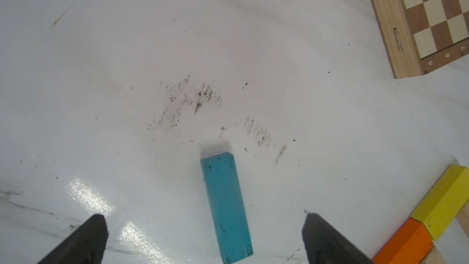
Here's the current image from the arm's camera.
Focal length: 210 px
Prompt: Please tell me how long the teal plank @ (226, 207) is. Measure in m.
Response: ~0.092 m

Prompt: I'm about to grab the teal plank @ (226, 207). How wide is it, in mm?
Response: ~30 mm

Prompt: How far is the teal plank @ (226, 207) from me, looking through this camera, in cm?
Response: ~18.6 cm

